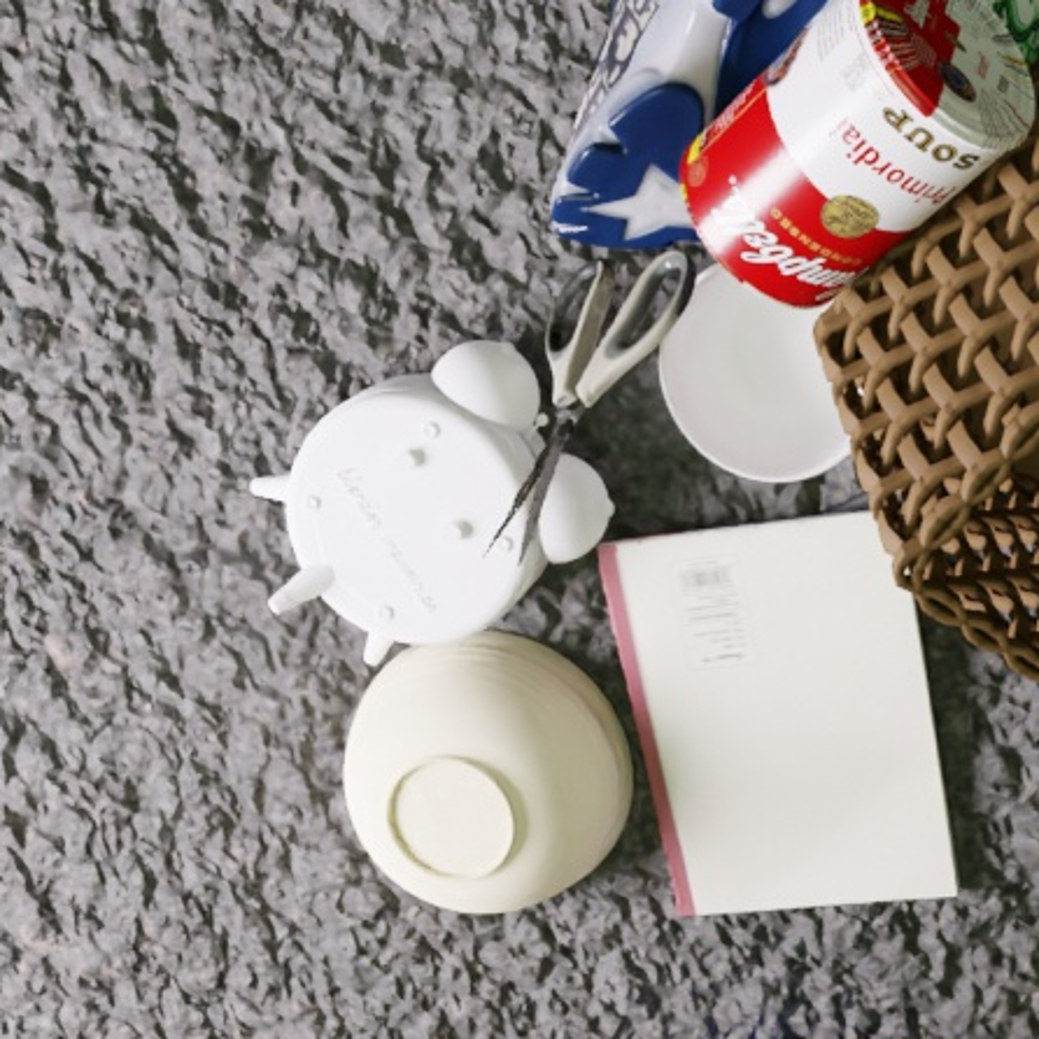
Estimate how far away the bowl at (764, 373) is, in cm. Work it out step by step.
Edges: (723, 267), (723, 471)
Real size ≈ 9.4 cm
Apparent size = 471 - 267 = 204 px
Focal length ≈ 2140 px
Depth = focal length * real size / apparent size = 2140 * 9.4 / 204 = 98.6 cm
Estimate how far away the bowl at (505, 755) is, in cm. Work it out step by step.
Edges: (341, 772), (632, 772)
Real size ≈ 14.7 cm
Apparent size = 632 - 341 = 291 px
Depth = focal length * real size / apparent size = 2140 * 14.7 / 291 = 108.1 cm
